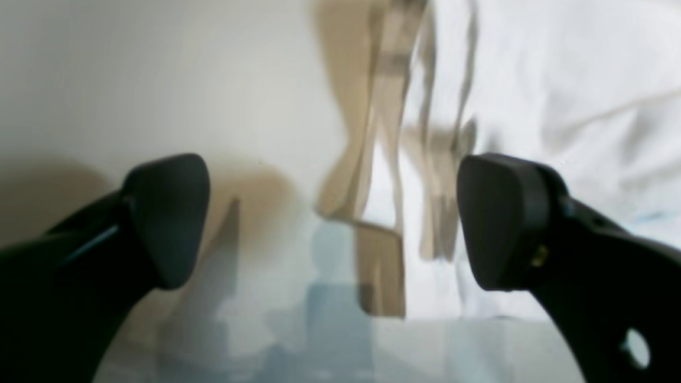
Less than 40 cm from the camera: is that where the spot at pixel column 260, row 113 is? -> yes
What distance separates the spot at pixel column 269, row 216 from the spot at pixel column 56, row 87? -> 13.2 cm
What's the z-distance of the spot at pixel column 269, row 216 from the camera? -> 17.6 cm
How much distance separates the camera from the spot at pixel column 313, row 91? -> 18.5 cm
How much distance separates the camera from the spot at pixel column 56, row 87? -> 16.9 cm
